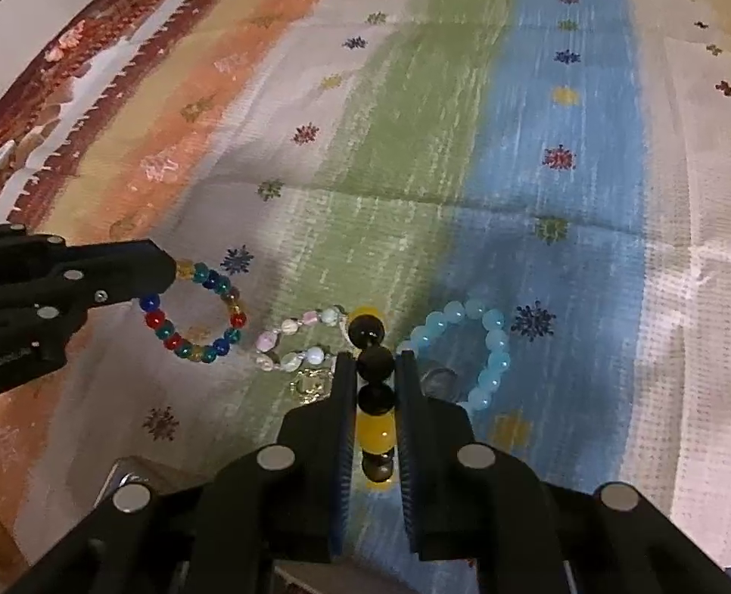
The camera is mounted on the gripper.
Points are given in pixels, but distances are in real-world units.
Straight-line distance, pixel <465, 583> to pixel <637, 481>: 9.4 centimetres.
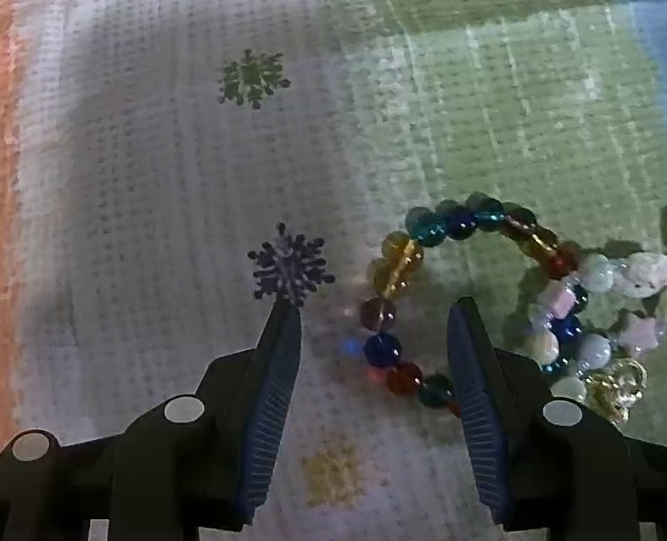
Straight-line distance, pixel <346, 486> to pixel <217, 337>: 5.3 centimetres.
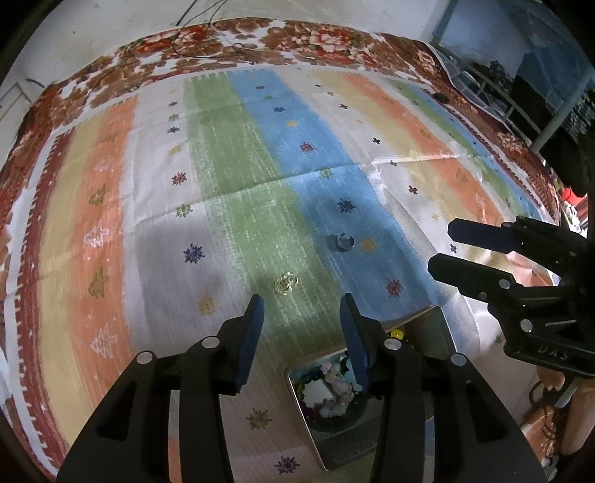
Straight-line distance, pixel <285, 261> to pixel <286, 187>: 9.9 centimetres.
